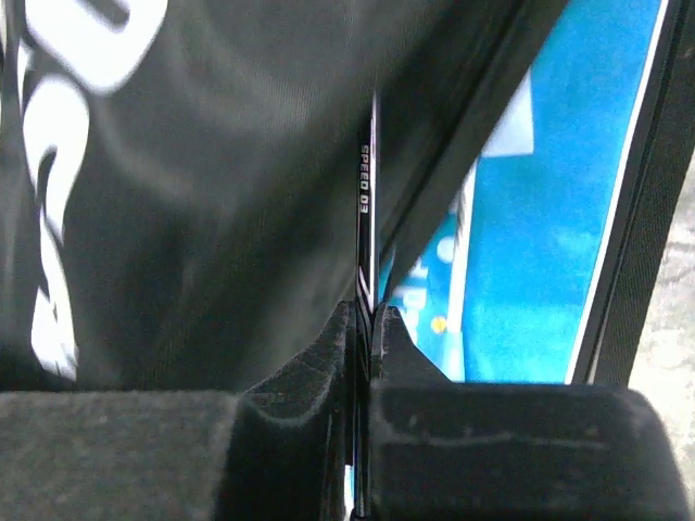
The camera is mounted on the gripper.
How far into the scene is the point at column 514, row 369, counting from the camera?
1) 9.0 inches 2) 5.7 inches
1)
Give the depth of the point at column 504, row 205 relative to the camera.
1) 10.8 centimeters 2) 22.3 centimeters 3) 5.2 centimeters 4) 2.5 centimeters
2)
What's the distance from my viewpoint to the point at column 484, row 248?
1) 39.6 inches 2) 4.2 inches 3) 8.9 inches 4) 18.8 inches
3)
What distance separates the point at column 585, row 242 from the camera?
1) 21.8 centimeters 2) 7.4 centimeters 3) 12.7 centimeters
1)
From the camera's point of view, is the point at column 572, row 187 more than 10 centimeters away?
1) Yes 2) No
1)
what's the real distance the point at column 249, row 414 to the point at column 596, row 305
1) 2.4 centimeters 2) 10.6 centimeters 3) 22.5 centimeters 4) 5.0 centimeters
3)
